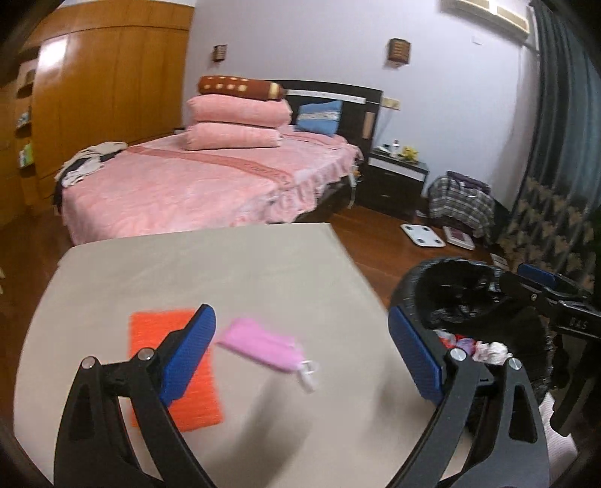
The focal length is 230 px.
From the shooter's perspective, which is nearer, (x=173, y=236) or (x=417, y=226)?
(x=173, y=236)

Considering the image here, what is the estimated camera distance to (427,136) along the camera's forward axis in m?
1.688

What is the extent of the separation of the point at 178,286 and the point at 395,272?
1161 mm

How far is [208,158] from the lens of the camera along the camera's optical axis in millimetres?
1047

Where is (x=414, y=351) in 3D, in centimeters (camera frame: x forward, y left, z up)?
(7.4, -4.3, -4.0)

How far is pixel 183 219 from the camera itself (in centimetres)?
55.1

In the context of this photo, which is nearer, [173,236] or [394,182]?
[173,236]

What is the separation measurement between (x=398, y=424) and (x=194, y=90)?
3763mm

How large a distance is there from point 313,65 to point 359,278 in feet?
7.743

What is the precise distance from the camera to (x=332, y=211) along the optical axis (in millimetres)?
1592

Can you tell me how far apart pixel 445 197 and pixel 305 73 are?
1.793 meters

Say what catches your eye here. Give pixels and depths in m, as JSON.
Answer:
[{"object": "worktop", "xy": [225, 262], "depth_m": 0.352}, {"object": "orange cloth", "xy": [150, 330], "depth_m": 0.207}]

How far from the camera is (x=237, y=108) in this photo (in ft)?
3.693

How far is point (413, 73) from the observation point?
4.783 ft

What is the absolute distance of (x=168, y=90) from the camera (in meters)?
2.348

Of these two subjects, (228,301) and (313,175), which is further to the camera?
(313,175)

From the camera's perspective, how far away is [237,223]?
2.343 feet

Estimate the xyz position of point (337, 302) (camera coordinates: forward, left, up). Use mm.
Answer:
(312, -49, -77)
